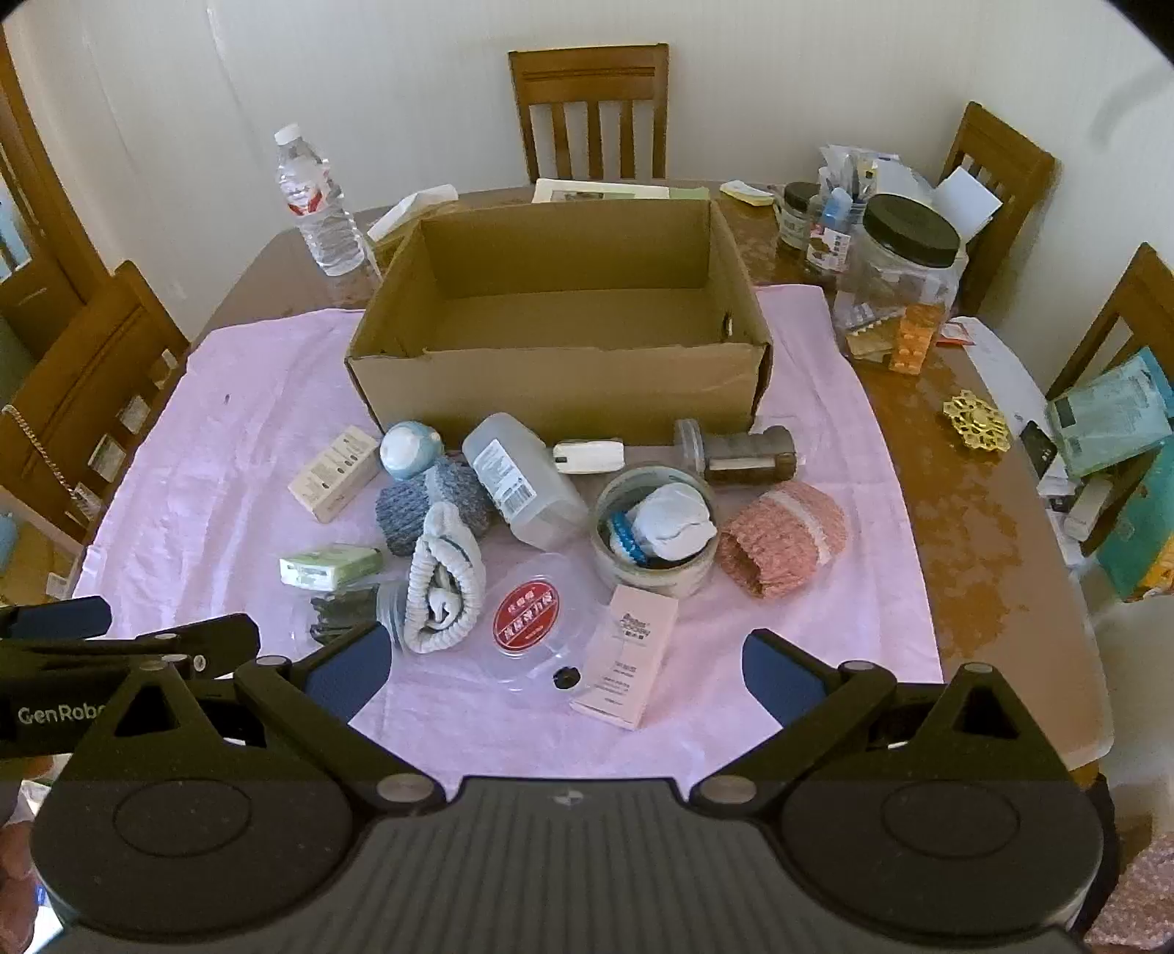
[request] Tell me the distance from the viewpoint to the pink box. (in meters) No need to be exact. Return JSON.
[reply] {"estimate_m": 0.29}
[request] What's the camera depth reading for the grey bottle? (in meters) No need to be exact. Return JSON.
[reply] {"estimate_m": 0.33}
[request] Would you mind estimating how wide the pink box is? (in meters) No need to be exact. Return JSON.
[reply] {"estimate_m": 0.04}
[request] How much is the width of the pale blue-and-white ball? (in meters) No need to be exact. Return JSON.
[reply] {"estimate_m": 0.05}
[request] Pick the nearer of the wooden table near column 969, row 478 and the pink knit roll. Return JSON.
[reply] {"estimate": "pink knit roll"}
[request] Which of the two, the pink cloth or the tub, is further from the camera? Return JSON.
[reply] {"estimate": "pink cloth"}
